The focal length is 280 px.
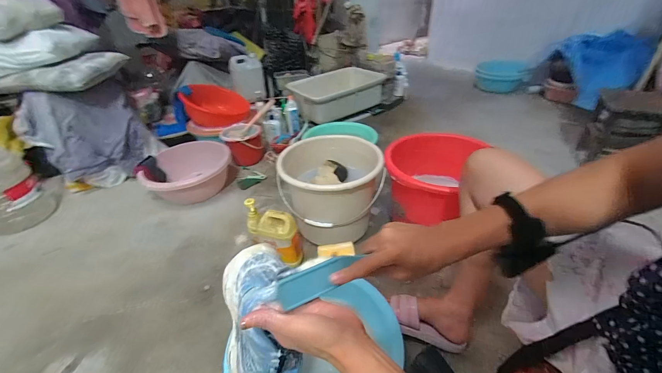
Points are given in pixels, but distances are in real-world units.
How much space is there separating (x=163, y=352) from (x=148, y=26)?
63.72 inches

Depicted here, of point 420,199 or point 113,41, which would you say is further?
point 113,41

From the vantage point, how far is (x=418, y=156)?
1.002 meters

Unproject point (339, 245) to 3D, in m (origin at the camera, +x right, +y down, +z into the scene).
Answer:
(0.025, 0.178, 0.838)

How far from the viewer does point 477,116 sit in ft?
6.102

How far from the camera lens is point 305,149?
1.003 meters

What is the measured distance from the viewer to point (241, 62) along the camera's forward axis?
168.1 cm

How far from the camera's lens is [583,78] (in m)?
1.686

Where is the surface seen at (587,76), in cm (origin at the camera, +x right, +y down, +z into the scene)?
(153.3, -65.7, 167.3)

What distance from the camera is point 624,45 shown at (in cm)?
156.3

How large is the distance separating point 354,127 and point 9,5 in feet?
4.741

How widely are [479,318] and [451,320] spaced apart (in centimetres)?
13.4

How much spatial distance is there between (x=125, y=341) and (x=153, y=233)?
0.435m

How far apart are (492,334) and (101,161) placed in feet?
5.447

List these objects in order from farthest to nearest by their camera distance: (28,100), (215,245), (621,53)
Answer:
(621,53) → (28,100) → (215,245)

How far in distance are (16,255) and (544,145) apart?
8.501 ft

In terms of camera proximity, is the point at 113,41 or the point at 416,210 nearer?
the point at 416,210

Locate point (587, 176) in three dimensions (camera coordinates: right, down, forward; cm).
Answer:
(29.1, -1.1, 31.8)

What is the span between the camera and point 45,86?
110.7cm

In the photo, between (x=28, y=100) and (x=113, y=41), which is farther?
(x=113, y=41)

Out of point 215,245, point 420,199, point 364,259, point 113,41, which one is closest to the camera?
point 364,259

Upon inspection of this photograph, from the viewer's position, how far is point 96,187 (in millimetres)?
1368

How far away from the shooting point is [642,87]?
4.143 ft
